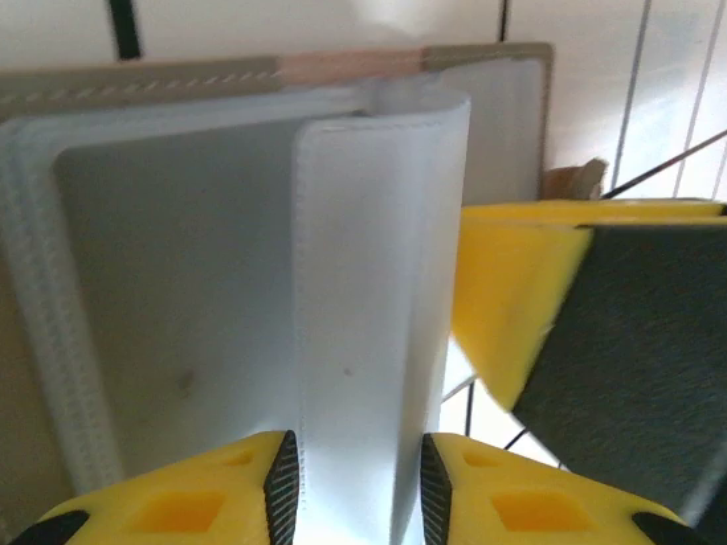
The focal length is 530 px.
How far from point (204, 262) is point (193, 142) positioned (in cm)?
1.9

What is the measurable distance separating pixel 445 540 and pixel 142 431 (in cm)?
5.1

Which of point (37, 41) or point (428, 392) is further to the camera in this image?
point (428, 392)

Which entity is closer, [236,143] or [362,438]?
[236,143]

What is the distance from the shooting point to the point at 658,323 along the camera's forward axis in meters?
0.082

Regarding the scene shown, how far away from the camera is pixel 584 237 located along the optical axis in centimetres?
8.5

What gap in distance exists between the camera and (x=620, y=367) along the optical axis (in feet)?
0.280

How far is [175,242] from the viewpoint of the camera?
79 millimetres

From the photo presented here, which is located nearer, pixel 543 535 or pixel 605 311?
pixel 543 535

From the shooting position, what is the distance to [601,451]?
0.088m

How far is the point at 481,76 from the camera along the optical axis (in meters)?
0.136

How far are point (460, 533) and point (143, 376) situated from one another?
5.2 cm

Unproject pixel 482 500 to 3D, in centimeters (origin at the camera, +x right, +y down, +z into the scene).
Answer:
(1.5, 2.9, 6.7)

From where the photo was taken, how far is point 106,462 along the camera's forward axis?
0.274 feet

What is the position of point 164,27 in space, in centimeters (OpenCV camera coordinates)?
(-3.0, -3.7, 7.7)

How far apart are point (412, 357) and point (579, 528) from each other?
0.140 feet

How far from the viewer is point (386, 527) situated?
0.112 m
